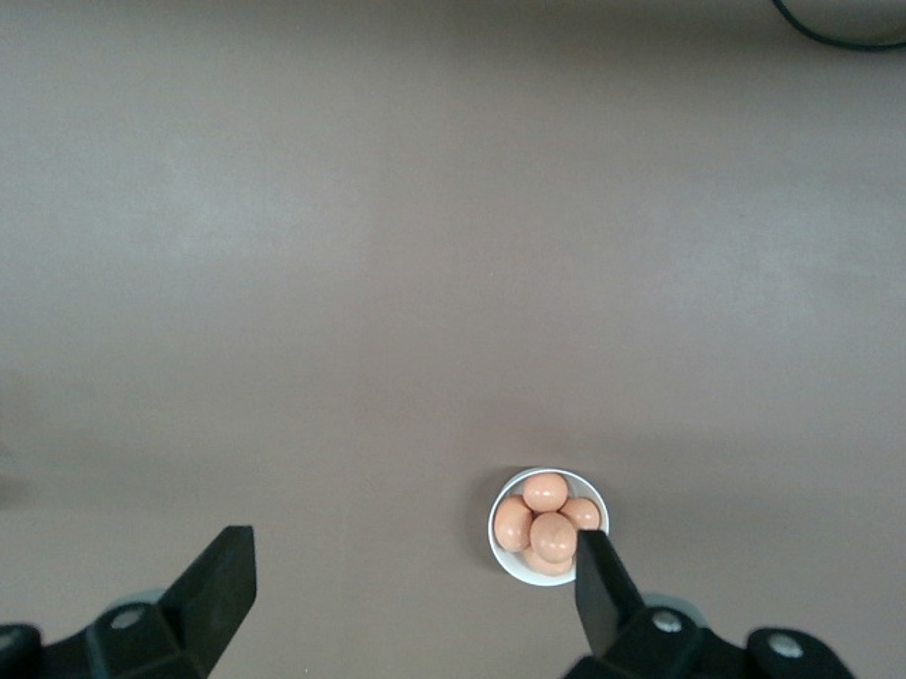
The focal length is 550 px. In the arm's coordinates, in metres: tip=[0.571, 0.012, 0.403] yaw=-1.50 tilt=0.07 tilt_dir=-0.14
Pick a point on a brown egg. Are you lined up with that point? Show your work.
Brown egg: pixel (545, 491)
Where the gripper would land: (436, 380)
Error right in the image ≈ 0.104 m
Error up in the image ≈ -0.104 m
Image right, in the arm's axes = (cos(yaw), sin(yaw)) = (cos(-1.50), sin(-1.50)) = (0.071, -0.997)
Image up, in the arm's axes = (-sin(yaw), cos(yaw)) = (0.997, 0.071)
Move = error right × image right + error up × image up = 0.104 × (0.071, -0.997) + (-0.104) × (0.997, 0.071) = (-0.096, -0.111) m
Target = tip + move = (0.571, 0.012) + (-0.096, -0.111) = (0.475, -0.099) m
Length of the move = √((-0.096)² + (-0.111)²) = 0.147 m
Lined up (within 0.02 m)? 0.147 ≥ 0.02, so no
